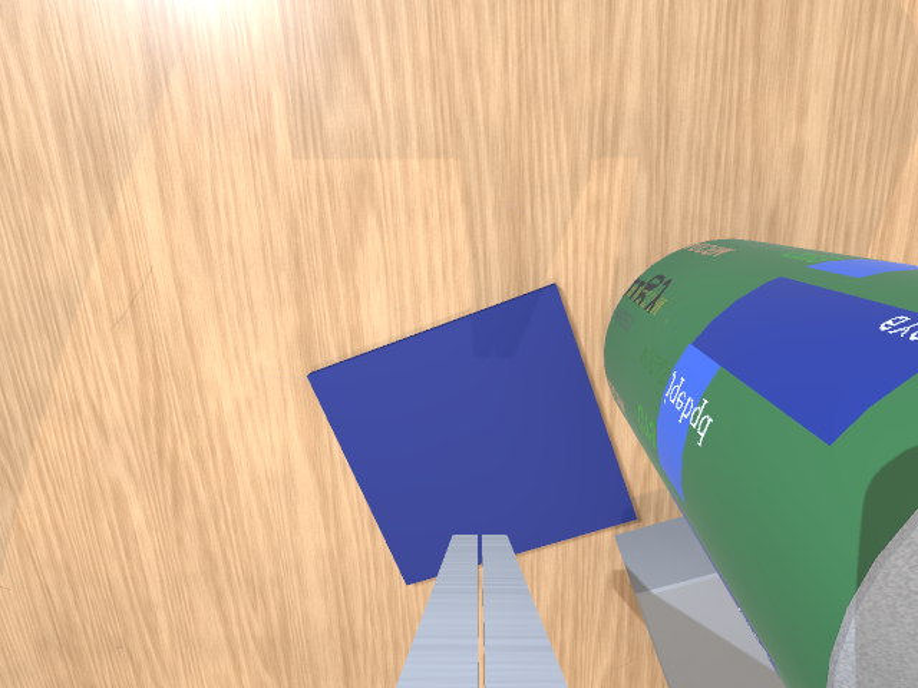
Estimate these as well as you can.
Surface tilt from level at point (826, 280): 90°
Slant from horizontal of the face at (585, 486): 0°
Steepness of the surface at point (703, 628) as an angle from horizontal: 0°
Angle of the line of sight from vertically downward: 16°
